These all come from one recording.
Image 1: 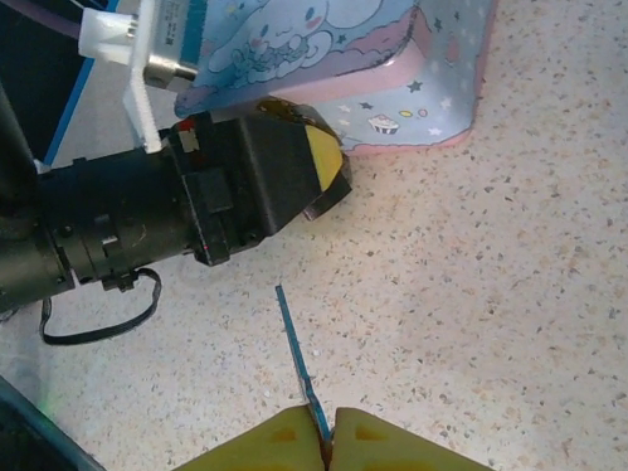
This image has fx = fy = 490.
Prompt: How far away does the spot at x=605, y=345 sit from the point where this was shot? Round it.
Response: 7 inches

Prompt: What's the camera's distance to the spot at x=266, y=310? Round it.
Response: 12 inches

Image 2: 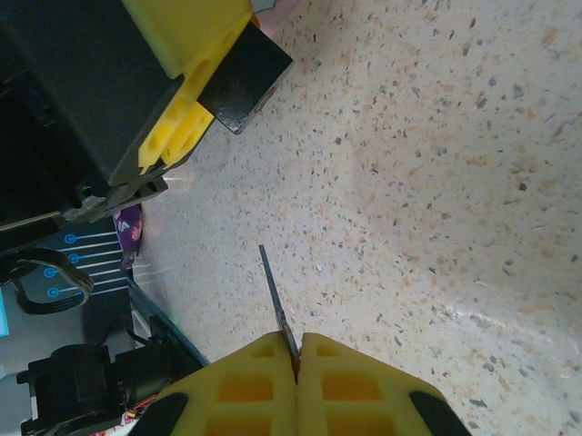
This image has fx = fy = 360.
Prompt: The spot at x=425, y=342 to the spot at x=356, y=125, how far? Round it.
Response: 3 inches

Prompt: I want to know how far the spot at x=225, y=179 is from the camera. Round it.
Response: 10 inches

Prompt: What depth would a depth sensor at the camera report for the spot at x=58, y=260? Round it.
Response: 6 inches

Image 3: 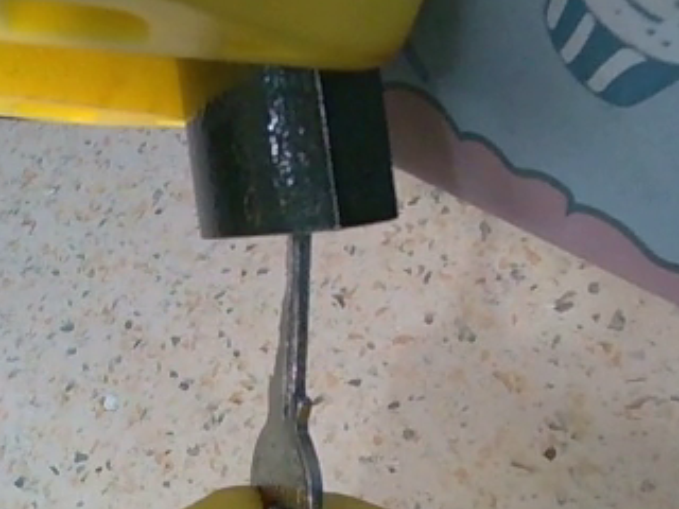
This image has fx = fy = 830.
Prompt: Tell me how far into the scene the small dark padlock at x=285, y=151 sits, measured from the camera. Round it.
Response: 3 inches

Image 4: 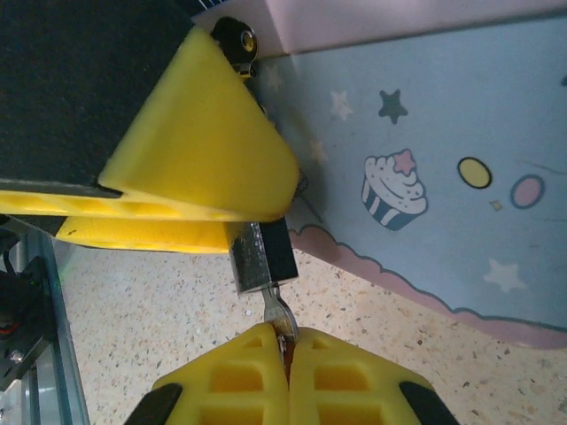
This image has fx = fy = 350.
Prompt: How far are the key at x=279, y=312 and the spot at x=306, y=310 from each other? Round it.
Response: 4 inches

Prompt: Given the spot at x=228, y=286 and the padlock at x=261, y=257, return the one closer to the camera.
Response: The padlock at x=261, y=257

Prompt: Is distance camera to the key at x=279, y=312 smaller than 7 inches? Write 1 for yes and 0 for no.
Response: 1

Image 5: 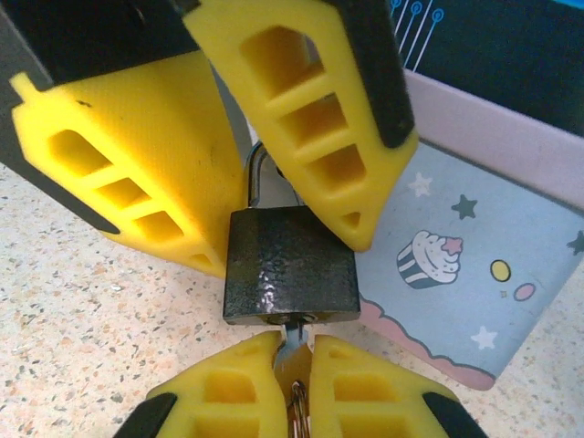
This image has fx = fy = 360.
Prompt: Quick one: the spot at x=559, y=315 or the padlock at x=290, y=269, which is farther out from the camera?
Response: The spot at x=559, y=315

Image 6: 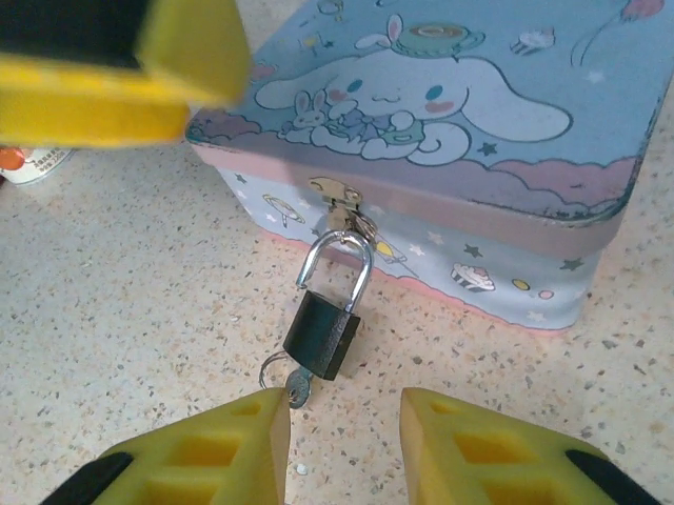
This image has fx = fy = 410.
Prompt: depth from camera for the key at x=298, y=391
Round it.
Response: 7 inches

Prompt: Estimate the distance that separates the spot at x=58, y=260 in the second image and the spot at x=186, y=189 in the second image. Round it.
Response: 8 inches

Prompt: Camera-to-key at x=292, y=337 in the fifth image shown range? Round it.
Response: 3 inches

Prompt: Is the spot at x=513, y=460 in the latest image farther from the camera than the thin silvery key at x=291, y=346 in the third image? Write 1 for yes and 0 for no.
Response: 0

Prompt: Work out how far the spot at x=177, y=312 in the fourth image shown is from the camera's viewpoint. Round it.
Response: 10 inches

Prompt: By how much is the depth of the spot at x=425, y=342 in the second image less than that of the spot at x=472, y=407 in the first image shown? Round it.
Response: 3 inches

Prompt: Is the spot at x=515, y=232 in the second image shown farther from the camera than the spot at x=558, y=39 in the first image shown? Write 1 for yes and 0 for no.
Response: 0

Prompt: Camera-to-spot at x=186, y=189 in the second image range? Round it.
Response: 13 inches

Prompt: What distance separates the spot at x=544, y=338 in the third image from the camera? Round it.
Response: 6 inches

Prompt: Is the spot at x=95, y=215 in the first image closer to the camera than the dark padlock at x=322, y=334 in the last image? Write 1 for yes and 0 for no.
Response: 0

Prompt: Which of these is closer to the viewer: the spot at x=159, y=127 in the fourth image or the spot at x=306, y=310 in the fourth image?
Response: The spot at x=159, y=127 in the fourth image

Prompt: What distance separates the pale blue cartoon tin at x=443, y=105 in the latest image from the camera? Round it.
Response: 6 inches

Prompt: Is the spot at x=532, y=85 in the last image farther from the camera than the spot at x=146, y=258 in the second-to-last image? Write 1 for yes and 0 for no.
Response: 0

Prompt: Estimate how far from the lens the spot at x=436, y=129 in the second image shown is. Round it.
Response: 5 inches

